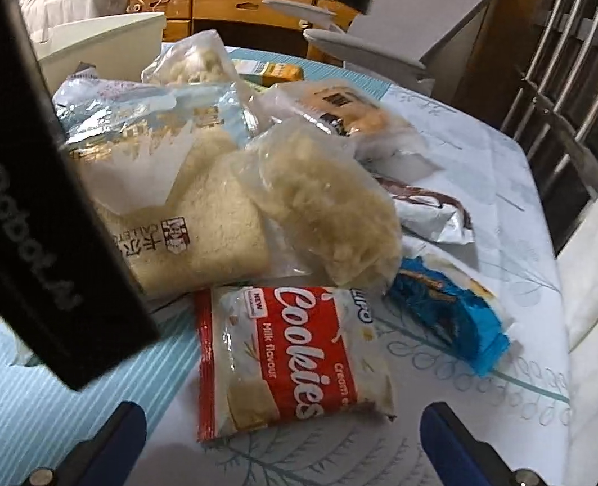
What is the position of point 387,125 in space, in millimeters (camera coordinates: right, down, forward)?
(65, -89, 242)

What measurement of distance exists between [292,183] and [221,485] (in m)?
0.129

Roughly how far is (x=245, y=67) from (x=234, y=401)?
34.9cm

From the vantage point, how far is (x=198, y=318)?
0.490ft

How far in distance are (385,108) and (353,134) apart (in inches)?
2.78

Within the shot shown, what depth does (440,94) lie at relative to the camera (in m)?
0.867

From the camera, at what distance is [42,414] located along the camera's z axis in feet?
0.347

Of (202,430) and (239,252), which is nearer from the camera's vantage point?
(202,430)

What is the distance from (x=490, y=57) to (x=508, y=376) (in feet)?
2.696

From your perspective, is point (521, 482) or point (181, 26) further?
point (181, 26)

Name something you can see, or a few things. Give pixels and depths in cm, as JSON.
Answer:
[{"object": "bread bag", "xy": [181, 212], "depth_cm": 15.1}, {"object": "blue wrapper", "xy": [450, 313], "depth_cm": 15.7}, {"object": "grey chair", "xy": [400, 32], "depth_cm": 70.7}]

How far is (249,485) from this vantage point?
105mm

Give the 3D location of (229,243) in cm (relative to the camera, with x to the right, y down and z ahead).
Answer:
(-3.1, 0.0, 15.3)

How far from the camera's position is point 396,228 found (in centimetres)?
16.8

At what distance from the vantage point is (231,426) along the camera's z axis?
0.111 meters

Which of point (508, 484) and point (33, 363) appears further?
point (33, 363)

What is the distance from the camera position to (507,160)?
1.140 feet

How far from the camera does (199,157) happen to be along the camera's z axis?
0.534 feet
